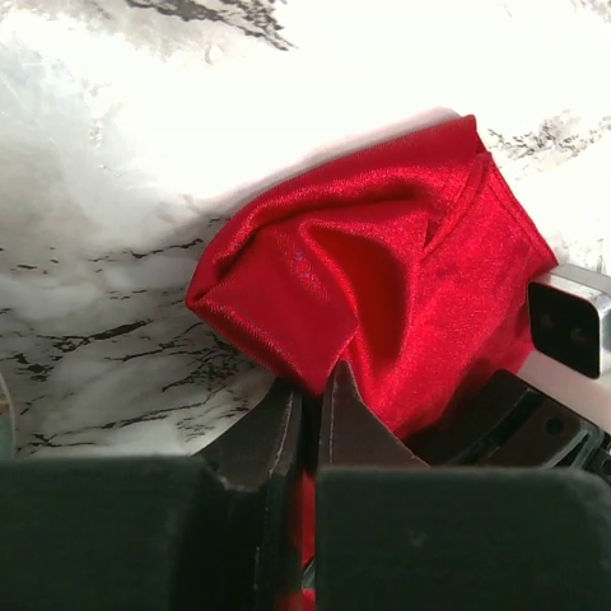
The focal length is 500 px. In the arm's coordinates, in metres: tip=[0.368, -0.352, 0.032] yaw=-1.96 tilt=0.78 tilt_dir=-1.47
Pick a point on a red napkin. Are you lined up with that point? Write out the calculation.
Red napkin: at (390, 260)
Where the gripper would land if lowered straight down: (289, 352)
Offset right in the image ≈ 0.026 m
Offset up in the image ≈ 0.030 m
Image right, in the arm's axes = (cos(yaw), sin(yaw)) = (cos(-1.96), sin(-1.96)) = (-0.379, -0.925)
Image up, in the arm's axes = (-sin(yaw), cos(yaw)) = (0.925, -0.379)
Move = offset right · image right + offset up · image up = 0.026 · (-0.379, -0.925) + 0.030 · (0.925, -0.379) = (0.018, -0.035) m
Target = tip + move = (0.368, -0.352) + (0.018, -0.035) = (0.386, -0.387) m
Length of the move = √(0.018² + (-0.035)²) = 0.039 m
Lined up (within 0.02 m)? 0.039 ≥ 0.02, so no
